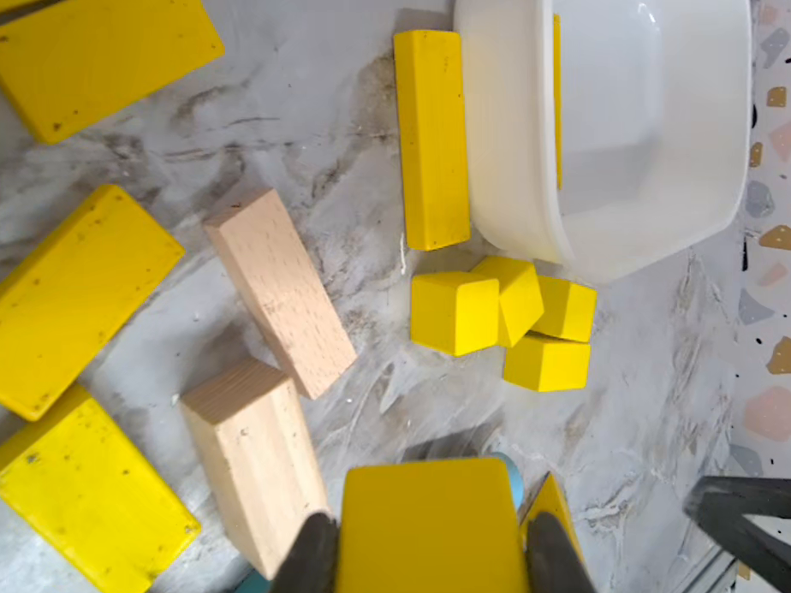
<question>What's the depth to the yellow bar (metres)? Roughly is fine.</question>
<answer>~0.25 m</answer>
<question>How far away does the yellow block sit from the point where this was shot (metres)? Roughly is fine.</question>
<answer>~0.08 m</answer>
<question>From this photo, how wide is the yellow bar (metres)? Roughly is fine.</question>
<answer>~0.03 m</answer>
